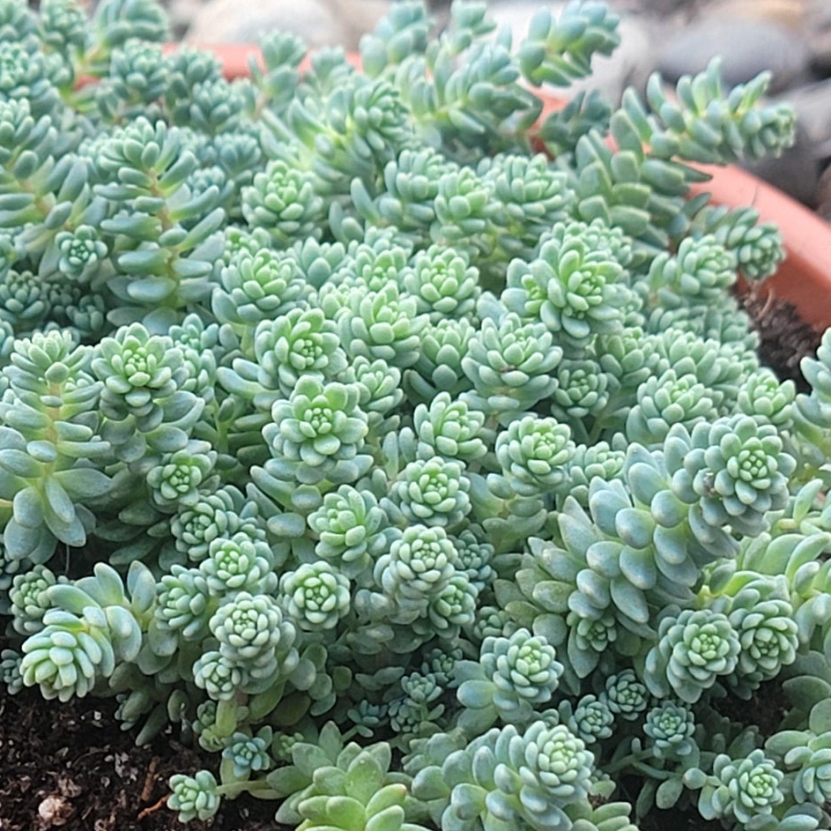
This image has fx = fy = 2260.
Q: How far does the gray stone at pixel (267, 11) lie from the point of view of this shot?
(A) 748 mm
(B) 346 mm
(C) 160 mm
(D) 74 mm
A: A
